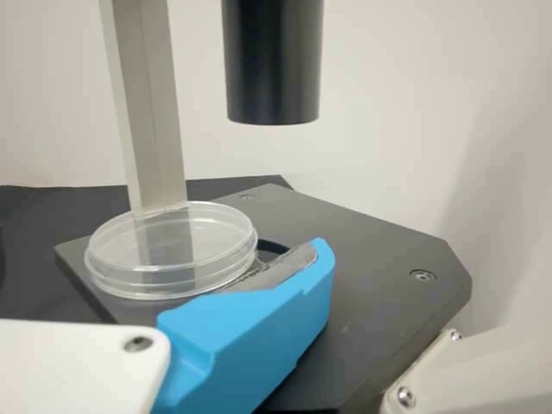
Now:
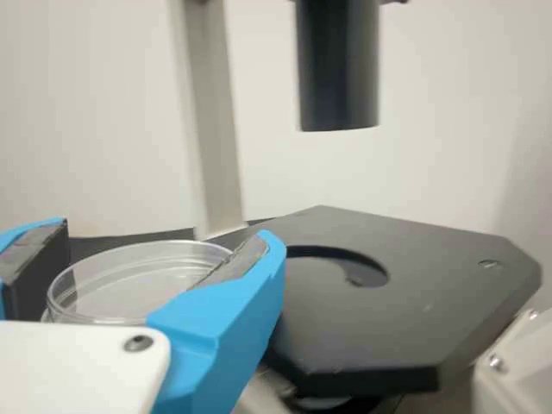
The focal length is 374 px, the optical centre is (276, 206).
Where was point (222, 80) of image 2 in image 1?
[165, 113]
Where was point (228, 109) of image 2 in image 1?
[170, 141]
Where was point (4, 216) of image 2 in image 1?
out of view
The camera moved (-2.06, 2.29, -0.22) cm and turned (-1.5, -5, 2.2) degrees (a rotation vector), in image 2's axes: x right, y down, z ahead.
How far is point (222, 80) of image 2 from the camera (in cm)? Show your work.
Match in image 1: (165, 113)
Lens distortion: small
Without the rotation = (165, 113) rotated by (1.5, 5, -2.2) degrees = (195, 108)
Disparity in y = 108 − 80 = 28 px
Pixels from centre = 108 − 206 = -98 px
Depth = (focal length × move down − pixels from centre × move ahead) / disparity = (374 × 2.29 − (-98) × (-0.22)) / 28 = (856.46 − 21.56) / 28 = 834.9 / 28 = 29.8 cm
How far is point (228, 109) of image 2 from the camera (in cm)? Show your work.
Match in image 1: (170, 141)
Lens distortion: small
Without the rotation = (170, 141) rotated by (1.5, 5, -2.2) degrees = (202, 136)
Disparity in y = 136 − 109 = 27 px
Pixels from centre = 136 − 206 = -70 px
Depth = (focal length × move down − pixels from centre × move ahead) / disparity = (374 × 2.29 − (-70) × (-0.22)) / 27 = (856.46 − 15.4) / 27 = 841.06 / 27 = 31.2 cm
